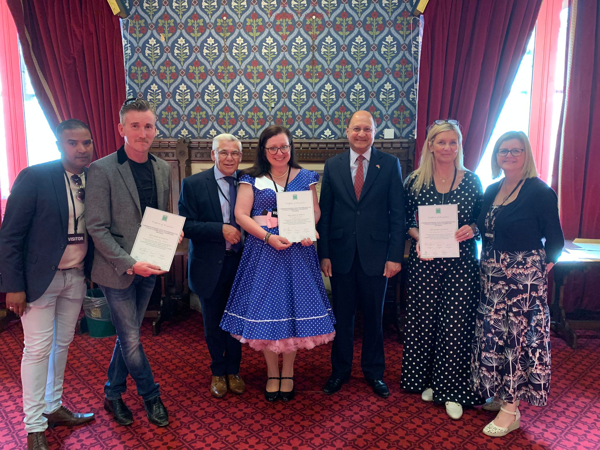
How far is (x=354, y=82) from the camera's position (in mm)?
3842

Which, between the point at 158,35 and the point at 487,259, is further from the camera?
the point at 158,35

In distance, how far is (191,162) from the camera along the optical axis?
4027mm

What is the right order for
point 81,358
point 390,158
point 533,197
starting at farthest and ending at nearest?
point 81,358, point 390,158, point 533,197

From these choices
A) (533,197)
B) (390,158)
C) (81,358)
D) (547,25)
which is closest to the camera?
(533,197)

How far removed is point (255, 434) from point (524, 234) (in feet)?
5.92

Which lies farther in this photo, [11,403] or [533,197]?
[11,403]

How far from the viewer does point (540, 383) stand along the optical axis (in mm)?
2107

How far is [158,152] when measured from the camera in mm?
4008

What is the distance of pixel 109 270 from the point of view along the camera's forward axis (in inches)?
79.4

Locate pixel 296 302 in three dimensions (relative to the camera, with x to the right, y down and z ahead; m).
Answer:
(-0.02, 0.45, 2.28)

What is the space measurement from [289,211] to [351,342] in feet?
3.28

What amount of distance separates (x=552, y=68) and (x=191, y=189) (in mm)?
3560

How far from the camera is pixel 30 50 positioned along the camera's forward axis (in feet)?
12.6

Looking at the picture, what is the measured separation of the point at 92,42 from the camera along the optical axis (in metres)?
3.87

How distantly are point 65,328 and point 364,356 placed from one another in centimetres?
178

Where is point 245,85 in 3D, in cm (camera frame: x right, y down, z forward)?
(-54, -138, 392)

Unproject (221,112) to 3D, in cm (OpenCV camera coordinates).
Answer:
(-79, -113, 398)

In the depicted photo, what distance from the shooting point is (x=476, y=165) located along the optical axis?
12.2ft

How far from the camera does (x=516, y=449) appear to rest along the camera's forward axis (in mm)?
2064

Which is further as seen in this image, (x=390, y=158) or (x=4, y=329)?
(x=4, y=329)

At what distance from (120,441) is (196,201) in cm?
138

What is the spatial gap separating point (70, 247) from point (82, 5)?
3.02 metres
